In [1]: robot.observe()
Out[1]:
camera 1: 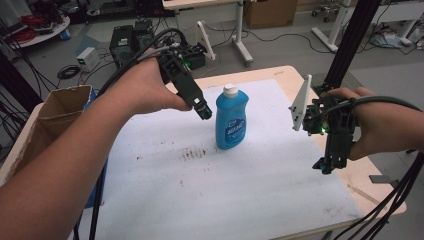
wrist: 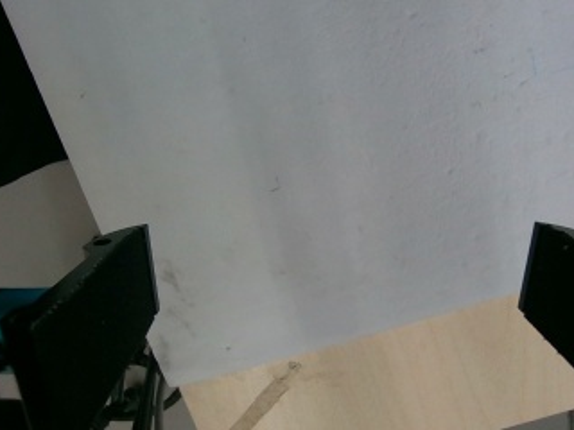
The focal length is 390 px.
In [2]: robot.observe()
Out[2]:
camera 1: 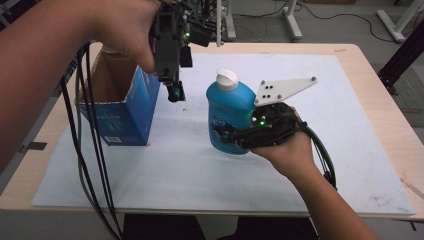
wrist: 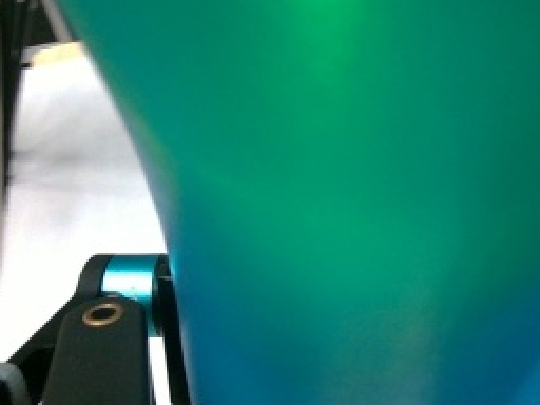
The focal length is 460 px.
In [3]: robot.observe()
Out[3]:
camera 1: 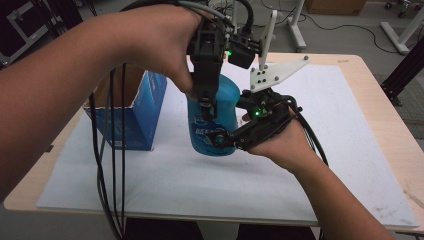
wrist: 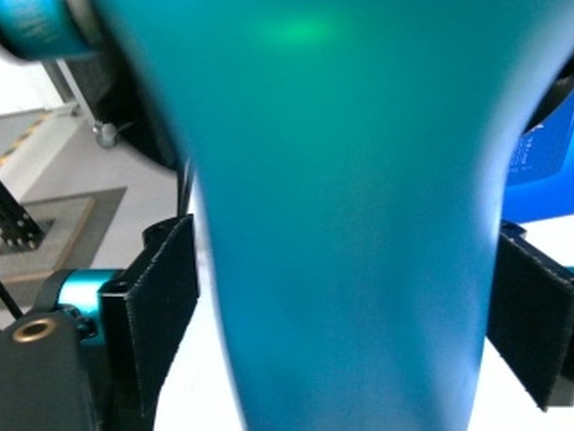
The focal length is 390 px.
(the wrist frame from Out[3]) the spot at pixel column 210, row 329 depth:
11 inches.
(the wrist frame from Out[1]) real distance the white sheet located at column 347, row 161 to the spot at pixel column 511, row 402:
9 inches.
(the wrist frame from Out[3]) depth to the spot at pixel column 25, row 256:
54 inches.
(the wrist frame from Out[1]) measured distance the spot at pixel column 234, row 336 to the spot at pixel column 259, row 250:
2 inches.
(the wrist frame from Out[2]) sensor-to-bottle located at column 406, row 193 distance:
2 inches.
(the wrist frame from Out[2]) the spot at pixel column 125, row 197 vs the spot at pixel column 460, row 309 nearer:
The spot at pixel column 460, row 309.
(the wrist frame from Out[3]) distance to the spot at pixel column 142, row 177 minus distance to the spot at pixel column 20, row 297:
19 inches.
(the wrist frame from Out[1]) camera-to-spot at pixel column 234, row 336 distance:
9 inches.
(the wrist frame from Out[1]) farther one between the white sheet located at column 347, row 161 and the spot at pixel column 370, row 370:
The spot at pixel column 370, row 370.
